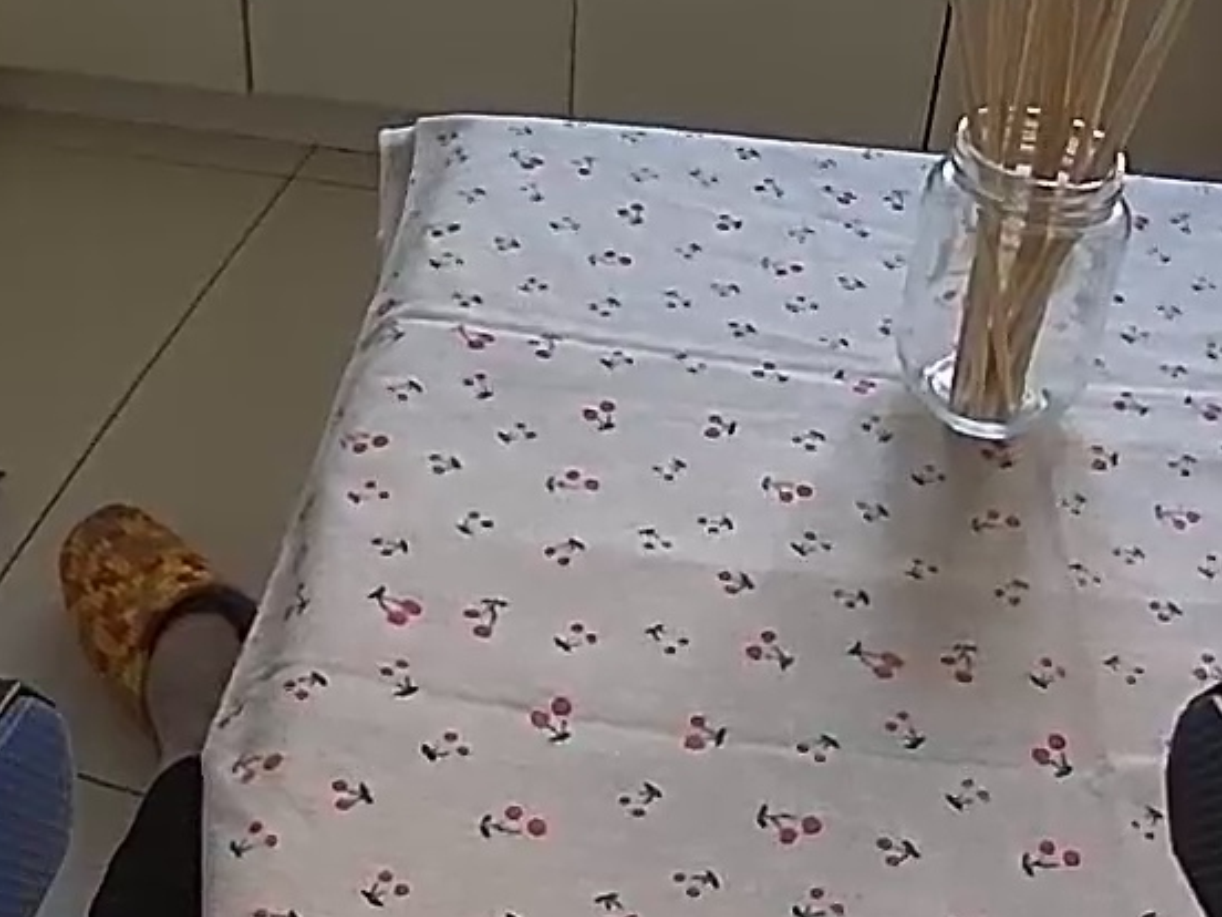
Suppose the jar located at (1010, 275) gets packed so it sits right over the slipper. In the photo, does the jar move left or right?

Left

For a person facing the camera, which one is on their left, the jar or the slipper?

The jar

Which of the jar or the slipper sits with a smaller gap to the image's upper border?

The jar

